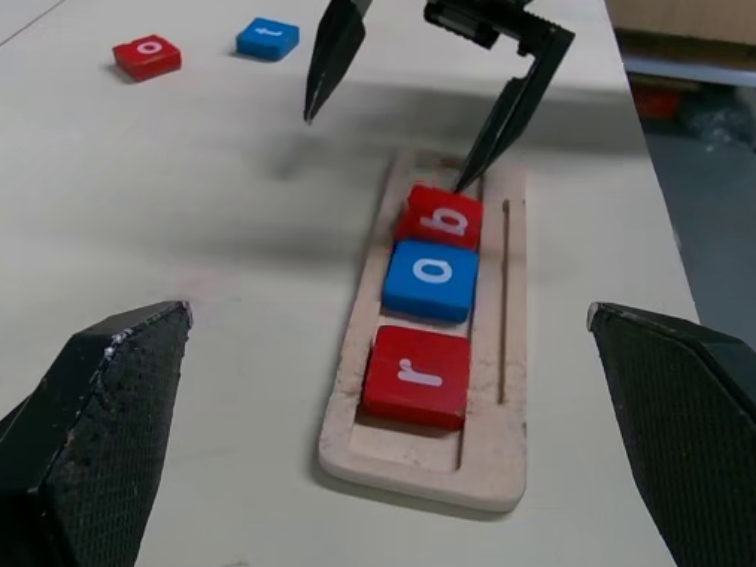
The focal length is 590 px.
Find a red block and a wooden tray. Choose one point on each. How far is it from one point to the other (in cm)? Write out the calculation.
Red block: at (418, 373), depth: about 19.8 cm
Wooden tray: at (471, 467), depth: about 18.3 cm
Difference in the image plane: about 3.1 cm
Depth difference = 19.8 - 18.3 = 1.5 cm
Total distance = sqrt(difference in the image plane^2 + depth difference^2) = sqrt(3.1^2 + 1.5^2) = 3.4 cm
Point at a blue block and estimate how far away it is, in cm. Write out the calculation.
Pixel: (431, 278)
Opposite edges: (388, 272), (472, 289)
Apparent span = sqrt((472 - 388)^2 + (289 - 272)^2) = 86 px
Real span: about 3.3 cm
Depth = focal length * real span / apparent span = 590 * 3.3 / 86 = 22.6 cm
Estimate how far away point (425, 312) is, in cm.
22.2
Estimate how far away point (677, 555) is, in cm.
7.7
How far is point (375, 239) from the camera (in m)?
0.26
